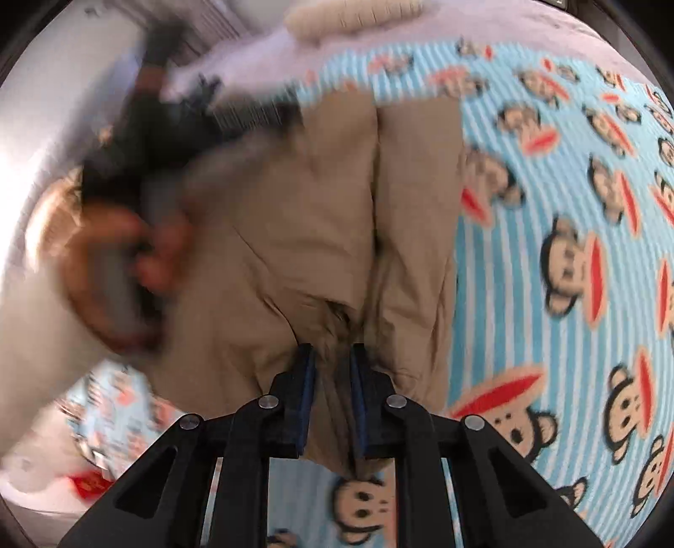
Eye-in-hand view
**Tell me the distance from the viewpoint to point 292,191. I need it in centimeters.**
12.1 cm

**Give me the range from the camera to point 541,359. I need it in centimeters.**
12.5 cm

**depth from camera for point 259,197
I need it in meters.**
0.122 m

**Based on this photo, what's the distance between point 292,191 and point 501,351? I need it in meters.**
0.162 m

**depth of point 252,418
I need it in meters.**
0.068 m

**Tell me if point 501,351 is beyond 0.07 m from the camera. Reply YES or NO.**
YES

